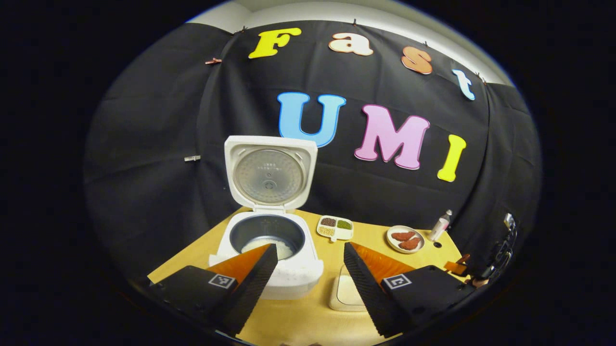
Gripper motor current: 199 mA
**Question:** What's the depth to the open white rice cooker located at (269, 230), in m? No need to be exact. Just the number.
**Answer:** 0.46

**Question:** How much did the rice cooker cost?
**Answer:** The photo can't tell me that.

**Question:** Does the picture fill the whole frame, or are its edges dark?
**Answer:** The edges are dark, with the scene showing inside a rounded fisheye view.

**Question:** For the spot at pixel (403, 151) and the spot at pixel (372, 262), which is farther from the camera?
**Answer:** spot at pixel (403, 151)

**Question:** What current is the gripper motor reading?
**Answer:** 199 mA

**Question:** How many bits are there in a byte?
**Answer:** Eight bits

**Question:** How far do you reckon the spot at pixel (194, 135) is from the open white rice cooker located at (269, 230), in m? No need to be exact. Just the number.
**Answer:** 0.72

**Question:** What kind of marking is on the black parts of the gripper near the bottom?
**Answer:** Each side has a small square black-and-white tag marker.

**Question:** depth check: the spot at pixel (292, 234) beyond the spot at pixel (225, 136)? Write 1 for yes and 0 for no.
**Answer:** 0

